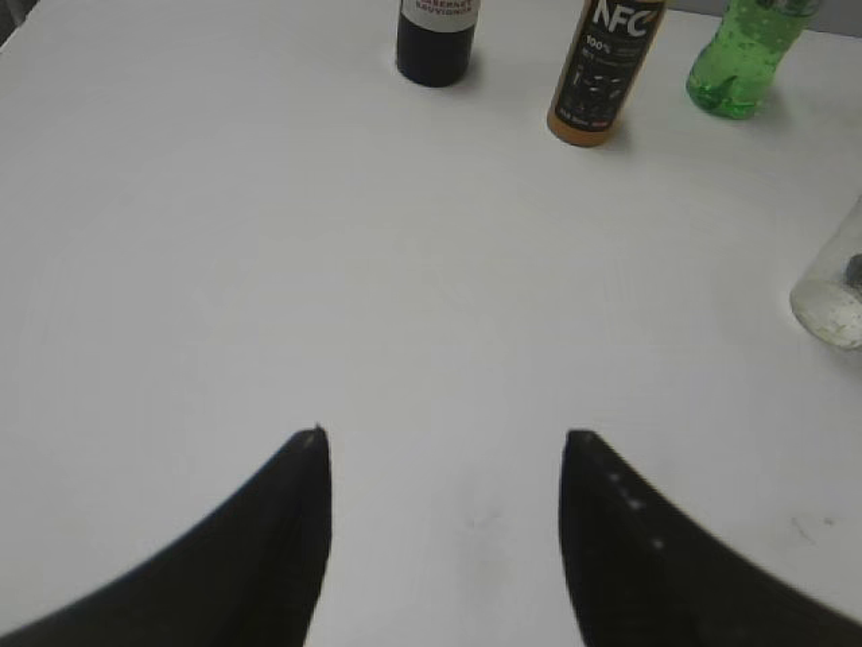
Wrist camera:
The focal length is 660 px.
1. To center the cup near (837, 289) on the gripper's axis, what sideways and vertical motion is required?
right: 0.241m / down: 0.061m
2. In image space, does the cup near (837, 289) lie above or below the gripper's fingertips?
above
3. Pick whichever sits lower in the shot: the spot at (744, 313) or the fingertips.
the fingertips
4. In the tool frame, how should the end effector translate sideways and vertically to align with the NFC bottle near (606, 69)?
right: 0.114m / up: 0.064m
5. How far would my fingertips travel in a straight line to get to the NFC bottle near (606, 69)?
0.410m
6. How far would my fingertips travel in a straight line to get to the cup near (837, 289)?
0.378m
